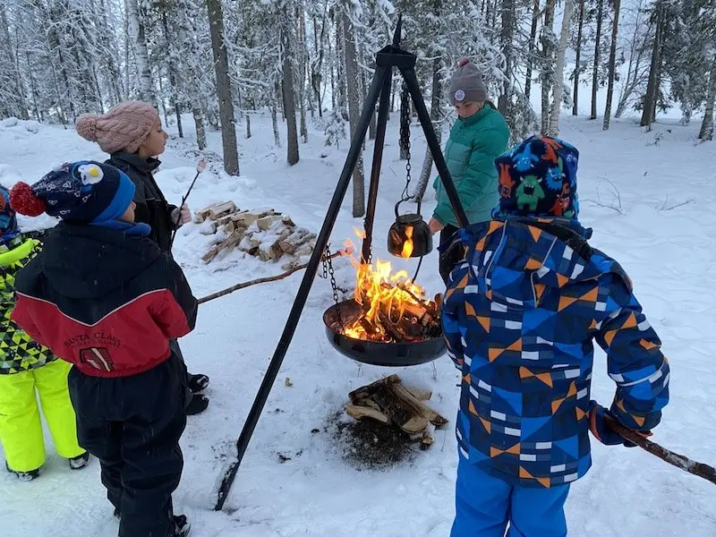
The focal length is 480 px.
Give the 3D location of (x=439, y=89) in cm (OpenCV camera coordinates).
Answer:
(254, -554, 1485)

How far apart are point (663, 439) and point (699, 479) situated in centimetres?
40

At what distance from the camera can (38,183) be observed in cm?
203

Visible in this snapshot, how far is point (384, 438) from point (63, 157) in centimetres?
1908

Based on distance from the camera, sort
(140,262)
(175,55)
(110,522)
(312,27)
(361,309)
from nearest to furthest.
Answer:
(140,262) < (110,522) < (361,309) < (175,55) < (312,27)

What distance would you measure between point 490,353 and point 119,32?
45.4 meters

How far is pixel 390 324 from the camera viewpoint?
11.5ft

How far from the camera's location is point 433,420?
362cm

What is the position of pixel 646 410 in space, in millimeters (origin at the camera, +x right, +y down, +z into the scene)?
(1051, 516, 1741)

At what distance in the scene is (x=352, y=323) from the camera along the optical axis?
3.66 m

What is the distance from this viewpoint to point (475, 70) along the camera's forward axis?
394 centimetres

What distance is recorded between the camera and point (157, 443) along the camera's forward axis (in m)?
2.50

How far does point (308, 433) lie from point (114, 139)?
247 cm

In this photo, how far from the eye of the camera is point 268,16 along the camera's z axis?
1555 cm

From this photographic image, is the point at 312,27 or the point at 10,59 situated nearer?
the point at 10,59

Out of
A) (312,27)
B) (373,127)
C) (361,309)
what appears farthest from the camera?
(312,27)

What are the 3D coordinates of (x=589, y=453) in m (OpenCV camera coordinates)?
(0.96, 0.77, 1.99)

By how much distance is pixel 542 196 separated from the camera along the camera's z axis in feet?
5.67

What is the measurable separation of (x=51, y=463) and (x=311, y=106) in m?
34.9

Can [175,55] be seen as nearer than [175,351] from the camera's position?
No

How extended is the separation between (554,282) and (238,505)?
242cm

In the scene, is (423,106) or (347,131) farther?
(347,131)

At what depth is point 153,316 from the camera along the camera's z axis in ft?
7.65
